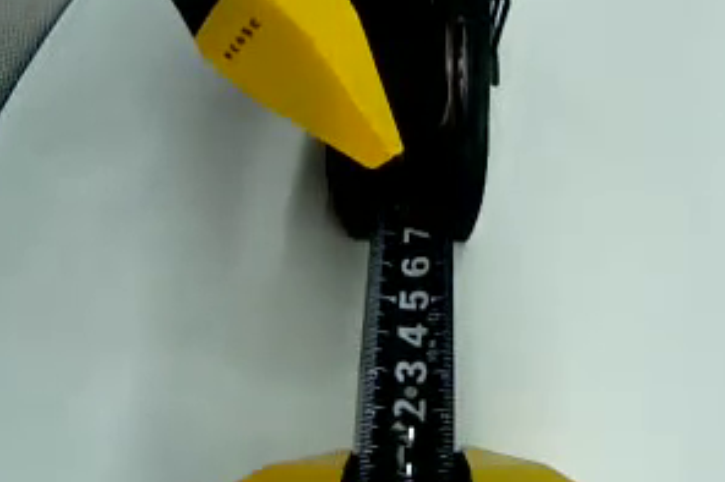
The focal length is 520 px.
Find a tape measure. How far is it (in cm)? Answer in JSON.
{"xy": [405, 360], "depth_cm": 11.7}
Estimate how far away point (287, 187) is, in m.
0.177
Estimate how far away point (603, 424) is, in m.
0.122
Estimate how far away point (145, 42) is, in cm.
24.1
